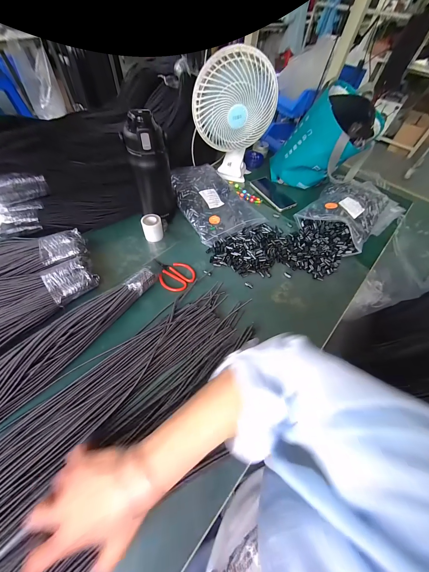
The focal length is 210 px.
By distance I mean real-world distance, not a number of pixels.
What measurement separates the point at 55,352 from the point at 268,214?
0.604 m

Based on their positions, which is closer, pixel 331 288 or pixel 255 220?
pixel 331 288

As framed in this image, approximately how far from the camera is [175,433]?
23.6cm

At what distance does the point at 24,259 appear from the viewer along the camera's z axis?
431 millimetres

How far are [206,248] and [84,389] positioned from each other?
0.381 meters

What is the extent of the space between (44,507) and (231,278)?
0.437 m

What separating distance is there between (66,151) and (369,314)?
1189mm

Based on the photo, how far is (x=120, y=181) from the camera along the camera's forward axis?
556 mm

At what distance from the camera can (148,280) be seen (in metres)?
0.432

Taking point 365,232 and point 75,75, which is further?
point 75,75

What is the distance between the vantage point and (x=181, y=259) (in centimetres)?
51.5

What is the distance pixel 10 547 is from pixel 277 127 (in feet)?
4.349

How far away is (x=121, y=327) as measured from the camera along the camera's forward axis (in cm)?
40.2

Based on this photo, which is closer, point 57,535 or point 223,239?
point 57,535

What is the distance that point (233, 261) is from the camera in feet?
1.679

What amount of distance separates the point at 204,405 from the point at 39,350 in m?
0.285

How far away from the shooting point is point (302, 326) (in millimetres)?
433

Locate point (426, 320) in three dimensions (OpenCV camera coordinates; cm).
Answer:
(96.7, 15.7, 94.6)

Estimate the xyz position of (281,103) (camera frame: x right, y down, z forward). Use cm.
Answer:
(22.6, -61.3, 69.8)

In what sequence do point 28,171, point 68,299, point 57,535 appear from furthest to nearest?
point 28,171 → point 68,299 → point 57,535

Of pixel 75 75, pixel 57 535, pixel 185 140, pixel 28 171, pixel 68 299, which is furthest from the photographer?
pixel 75 75

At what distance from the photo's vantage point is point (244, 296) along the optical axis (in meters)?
0.462

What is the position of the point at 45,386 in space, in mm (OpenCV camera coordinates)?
(-274, 164, 338)
